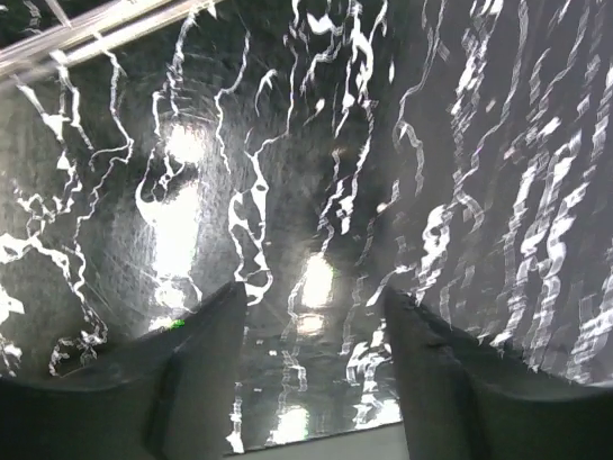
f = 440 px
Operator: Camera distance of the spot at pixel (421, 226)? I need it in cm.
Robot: about 34.9cm
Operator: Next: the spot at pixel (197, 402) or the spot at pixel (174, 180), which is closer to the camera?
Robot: the spot at pixel (197, 402)
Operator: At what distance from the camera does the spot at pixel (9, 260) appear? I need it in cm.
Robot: about 22.9cm
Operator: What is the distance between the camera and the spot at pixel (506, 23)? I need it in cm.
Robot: about 33.2cm
